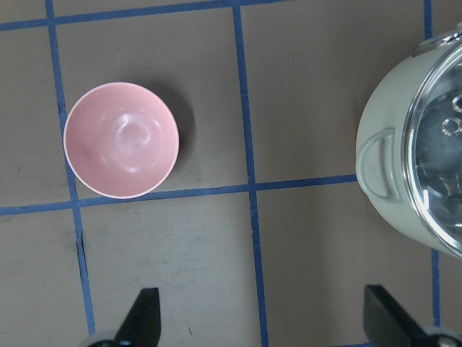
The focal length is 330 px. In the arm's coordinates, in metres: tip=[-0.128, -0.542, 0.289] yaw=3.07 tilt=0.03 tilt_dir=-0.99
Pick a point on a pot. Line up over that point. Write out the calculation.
Pot: pixel (409, 130)
Spot straight below the gripper: (246, 200)
Gap right in the image ≈ 0.146 m
Gap up in the image ≈ 0.085 m
Image right, in the arm's axes = (cos(yaw), sin(yaw)) = (cos(3.07), sin(3.07)) = (-0.997, 0.072)
Image up, in the arm's axes = (-sin(yaw), cos(yaw)) = (-0.072, -0.997)
Move = gap right × image right + gap up × image up = 0.146 × (-0.997, 0.072) + 0.085 × (-0.072, -0.997) = (-0.152, -0.074) m
Goal = tip + move = (-0.128, -0.542) + (-0.152, -0.074) = (-0.280, -0.616) m
Length of the move = √((-0.152)² + (-0.074)²) = 0.169 m
Lined up already (within 0.02 m)? 0.169 ≥ 0.02, so no
